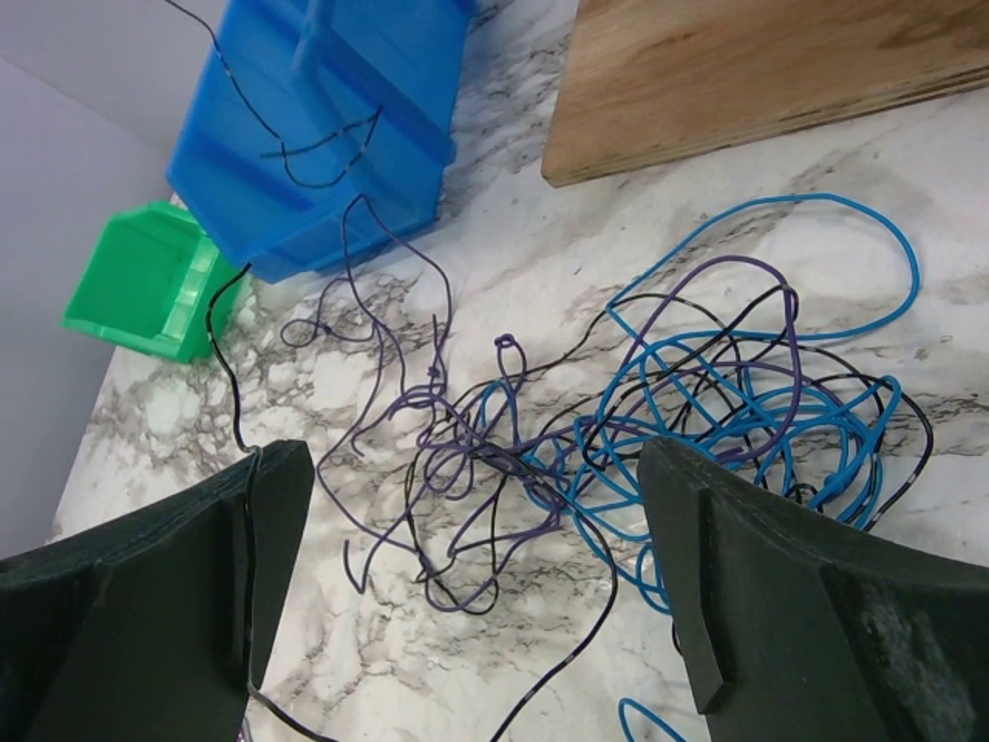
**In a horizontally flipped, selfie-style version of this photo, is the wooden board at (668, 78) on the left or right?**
left

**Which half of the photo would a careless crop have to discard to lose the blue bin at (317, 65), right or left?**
left

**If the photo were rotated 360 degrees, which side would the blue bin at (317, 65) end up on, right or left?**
left

